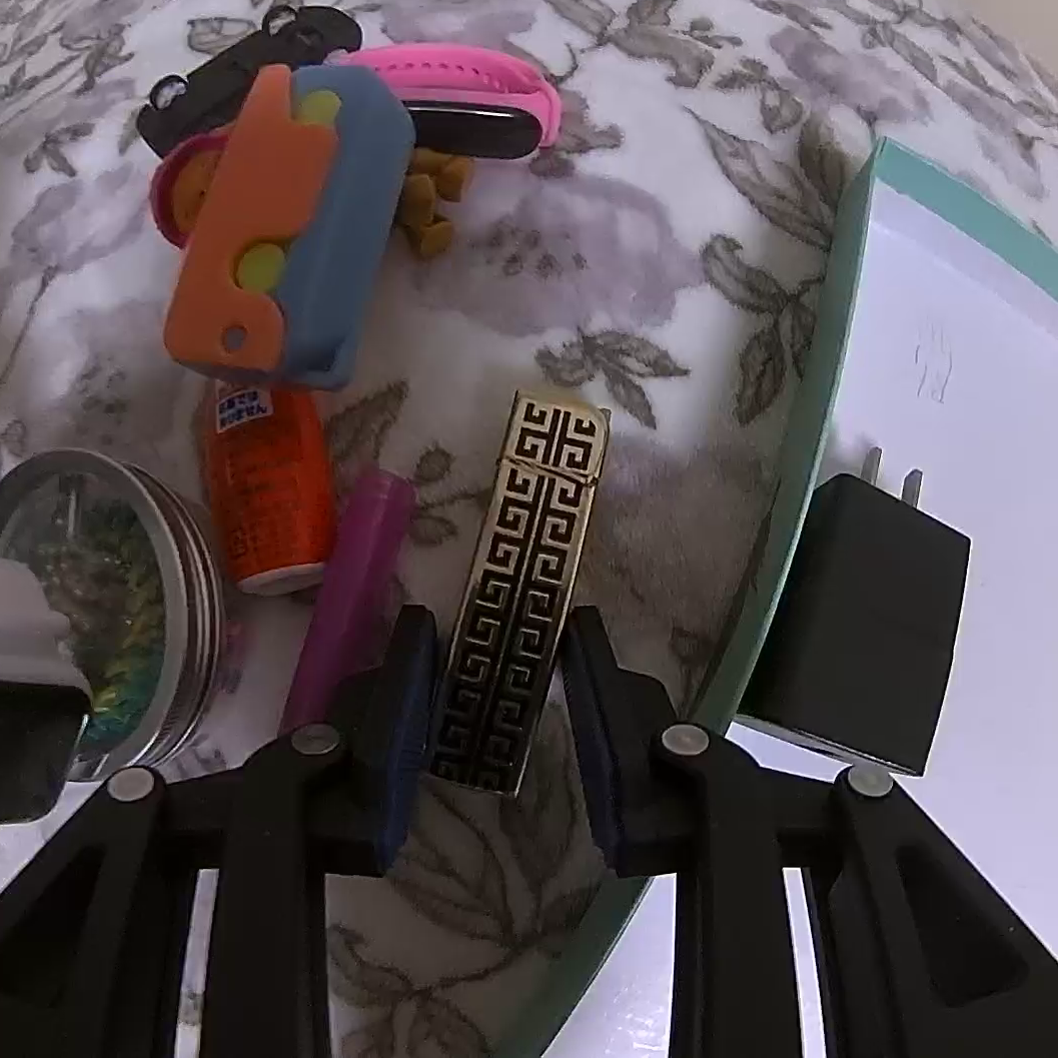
For the round tin seen at (134, 589) to end up at the purple tube, does it shift right or left?
Right

Is the gold-and-black patterned lighter narrow enough for the jaws at an opening of 3 cm?
Yes

The gold-and-black patterned lighter doesn't move. Which way, right or left, does the orange bottle need to travel in the image to reach it?
Right

Moving the gold-and-black patterned lighter horizontally to reach the black charger: right or left?
Right

